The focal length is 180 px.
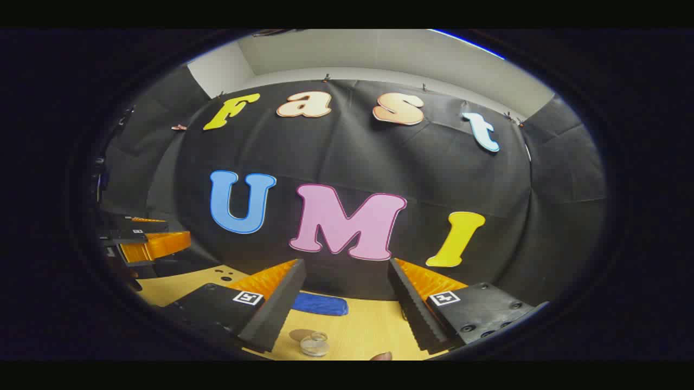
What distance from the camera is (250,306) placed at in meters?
0.07

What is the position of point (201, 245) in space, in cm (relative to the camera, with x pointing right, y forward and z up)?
(-66.4, 62.7, -17.9)

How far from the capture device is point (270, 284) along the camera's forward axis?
3.98 inches

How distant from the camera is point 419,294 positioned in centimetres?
8.7

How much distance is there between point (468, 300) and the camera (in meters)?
0.06

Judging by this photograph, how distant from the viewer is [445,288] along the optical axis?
8.7cm

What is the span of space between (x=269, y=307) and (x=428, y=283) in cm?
9.8

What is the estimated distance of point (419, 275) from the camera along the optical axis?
0.11 meters

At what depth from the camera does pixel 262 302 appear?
76 mm

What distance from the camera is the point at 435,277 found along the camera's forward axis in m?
0.10

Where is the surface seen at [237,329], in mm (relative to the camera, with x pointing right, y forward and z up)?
(-43, 47, -54)

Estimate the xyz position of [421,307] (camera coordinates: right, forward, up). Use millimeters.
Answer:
(41, 74, -57)

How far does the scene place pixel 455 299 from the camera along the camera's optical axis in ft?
0.23
